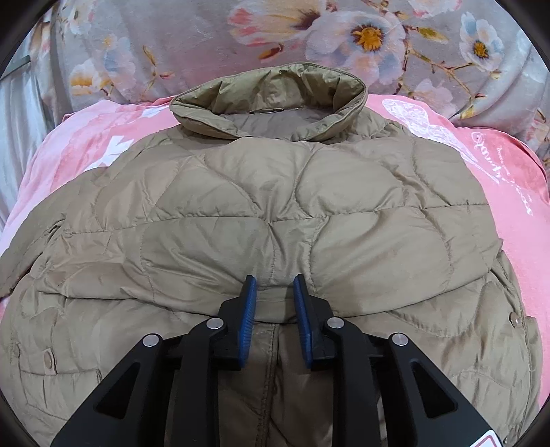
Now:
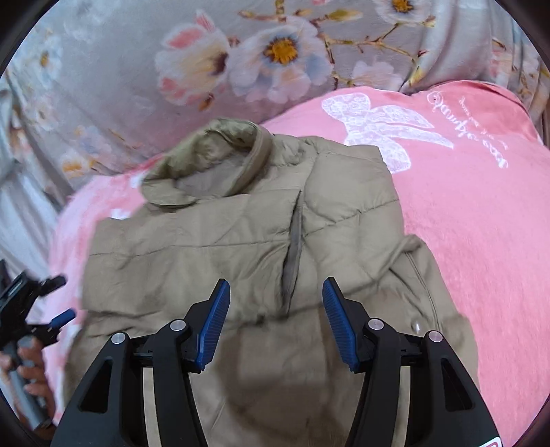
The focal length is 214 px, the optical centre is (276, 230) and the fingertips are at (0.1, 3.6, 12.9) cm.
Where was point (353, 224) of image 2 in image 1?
[464, 212]
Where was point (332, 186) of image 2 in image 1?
[439, 170]
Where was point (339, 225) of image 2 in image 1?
[452, 209]
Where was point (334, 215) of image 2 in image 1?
[449, 198]
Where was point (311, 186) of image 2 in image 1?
[419, 163]
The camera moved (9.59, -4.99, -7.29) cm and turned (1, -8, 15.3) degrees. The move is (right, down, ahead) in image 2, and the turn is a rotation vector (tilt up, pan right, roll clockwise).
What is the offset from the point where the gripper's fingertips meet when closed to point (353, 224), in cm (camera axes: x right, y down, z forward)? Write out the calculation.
Match in image 1: (464, 212)
Lens distortion: too large to triangulate
Depth: about 17.9 cm
Right of the camera: about 6.8 cm
Down from the camera: about -0.6 cm
From the fingertips = (right, down, depth) - fingertips = (6.8, -0.6, 17.9) - (0.1, 3.6, 12.9) = (6.7, -4.2, 5.0) cm
Between the fingers? no
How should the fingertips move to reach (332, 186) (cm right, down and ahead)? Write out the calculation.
Match in image 1: (439, 170)
Lens distortion: too large to triangulate
Depth: about 20.1 cm
Right of the camera: about 5.6 cm
Down from the camera: about -4.3 cm
From the fingertips = (right, down, depth) - fingertips = (5.6, -4.3, 20.1) - (0.1, 3.6, 12.9) = (5.5, -7.9, 7.2) cm
Between the fingers? no
